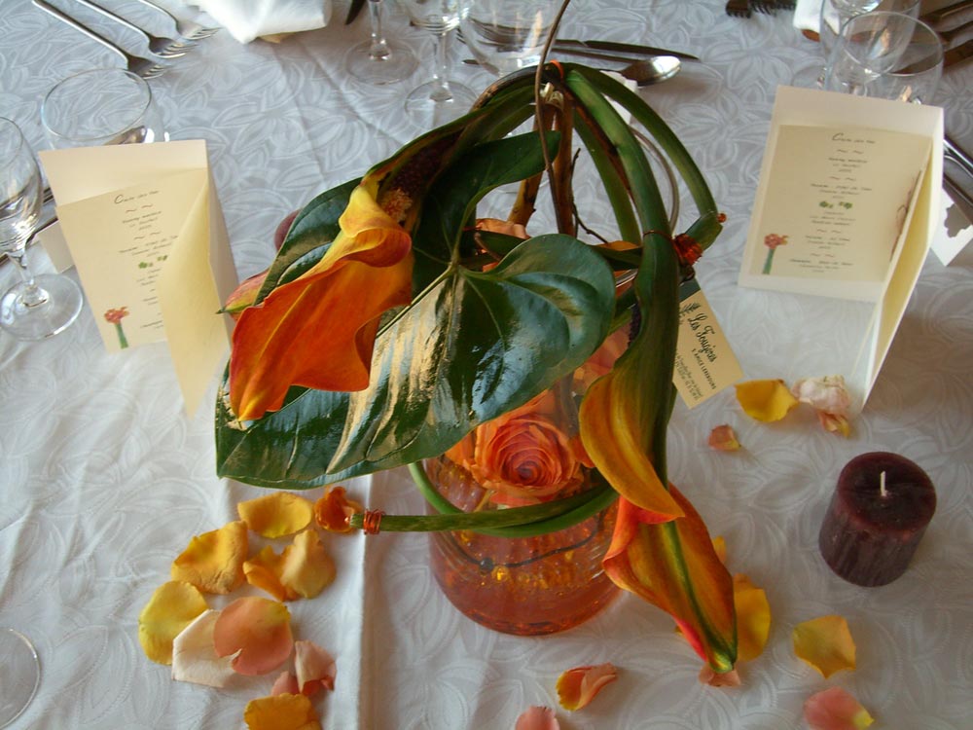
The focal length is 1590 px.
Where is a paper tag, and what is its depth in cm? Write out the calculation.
Pixel: (702, 349)
Endpoints: (692, 279), (707, 398)
Size in pixels = sqrt((707 - 692)**2 + (398 - 279)**2) = 120 px
Physical size ~ 6.0 cm
Distance = focal length * physical size / size in pixels = 1590 * 6.0 / 120 = 79.5 cm
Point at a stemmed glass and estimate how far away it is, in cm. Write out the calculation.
Pixel: (886, 58)
Endpoints: (831, 57), (942, 59)
Size in pixels = sqrt((942 - 831)**2 + (59 - 57)**2) = 111 px
Physical size ~ 7.0 cm
Distance = focal length * physical size / size in pixels = 1590 * 7.0 / 111 = 100.3 cm
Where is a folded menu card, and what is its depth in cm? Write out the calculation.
Pixel: (847, 206)
Endpoints: (847, 95), (862, 402)
Size in pixels = sqrt((862 - 847)**2 + (402 - 95)**2) = 307 px
Physical size ~ 17.4 cm
Distance = focal length * physical size / size in pixels = 1590 * 17.4 / 307 = 90.1 cm
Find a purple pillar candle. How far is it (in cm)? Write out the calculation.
Pixel: (876, 518)
Endpoints: (849, 581), (902, 456)
Size in pixels = sqrt((902 - 849)**2 + (581 - 456)**2) = 136 px
Physical size ~ 6.9 cm
Distance = focal length * physical size / size in pixels = 1590 * 6.9 / 136 = 80.7 cm
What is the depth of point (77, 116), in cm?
99.3
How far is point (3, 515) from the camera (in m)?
0.88
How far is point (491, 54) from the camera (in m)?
1.02
